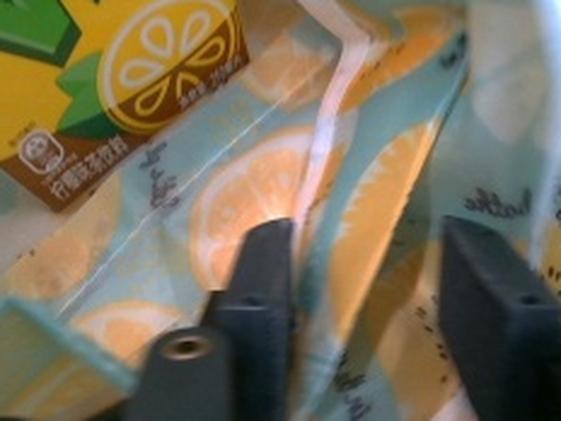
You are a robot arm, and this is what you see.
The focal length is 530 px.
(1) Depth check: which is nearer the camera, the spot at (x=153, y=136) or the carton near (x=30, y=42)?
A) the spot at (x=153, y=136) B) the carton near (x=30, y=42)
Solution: B) the carton near (x=30, y=42)
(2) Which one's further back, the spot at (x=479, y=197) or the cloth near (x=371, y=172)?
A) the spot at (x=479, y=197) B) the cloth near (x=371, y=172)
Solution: B) the cloth near (x=371, y=172)
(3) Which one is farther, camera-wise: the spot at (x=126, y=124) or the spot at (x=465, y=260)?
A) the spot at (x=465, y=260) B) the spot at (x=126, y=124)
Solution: B) the spot at (x=126, y=124)
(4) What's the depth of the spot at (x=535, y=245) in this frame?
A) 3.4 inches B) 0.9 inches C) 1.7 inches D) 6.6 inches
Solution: A) 3.4 inches
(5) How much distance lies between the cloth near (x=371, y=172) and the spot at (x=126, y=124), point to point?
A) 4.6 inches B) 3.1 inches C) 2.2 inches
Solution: C) 2.2 inches
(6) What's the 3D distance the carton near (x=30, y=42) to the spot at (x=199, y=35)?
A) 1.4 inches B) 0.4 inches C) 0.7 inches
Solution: A) 1.4 inches
